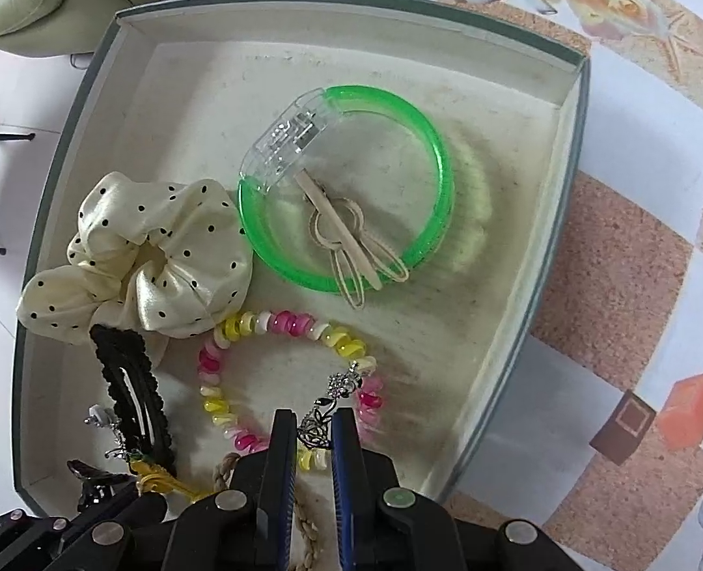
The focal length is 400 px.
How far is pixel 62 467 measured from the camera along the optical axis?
7.55 inches

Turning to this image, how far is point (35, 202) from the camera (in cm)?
102.9

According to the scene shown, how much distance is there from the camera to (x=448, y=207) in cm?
12.8

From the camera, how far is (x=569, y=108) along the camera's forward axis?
109 millimetres

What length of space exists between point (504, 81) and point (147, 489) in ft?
0.75

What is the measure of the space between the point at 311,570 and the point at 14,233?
154.2 centimetres

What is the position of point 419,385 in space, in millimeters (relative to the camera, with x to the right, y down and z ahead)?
(25, 35, 139)

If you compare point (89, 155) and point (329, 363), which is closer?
point (329, 363)

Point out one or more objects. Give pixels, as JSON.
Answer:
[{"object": "small silver chain ornament", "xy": [331, 404]}, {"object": "checked tablecloth", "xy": [679, 269]}, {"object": "shallow grey-rimmed box", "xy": [535, 242]}]

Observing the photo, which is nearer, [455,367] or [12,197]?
[455,367]

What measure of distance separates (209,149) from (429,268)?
108mm

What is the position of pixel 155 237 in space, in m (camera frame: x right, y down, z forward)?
(-0.074, -0.020, 0.140)

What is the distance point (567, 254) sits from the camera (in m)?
0.13

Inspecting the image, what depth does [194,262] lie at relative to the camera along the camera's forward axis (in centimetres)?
14.3

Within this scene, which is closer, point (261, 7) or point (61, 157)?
point (261, 7)

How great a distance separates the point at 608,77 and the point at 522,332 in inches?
4.64

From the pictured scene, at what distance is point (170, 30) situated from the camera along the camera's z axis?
16.1cm

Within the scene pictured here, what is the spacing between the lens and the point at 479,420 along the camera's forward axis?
0.10 m
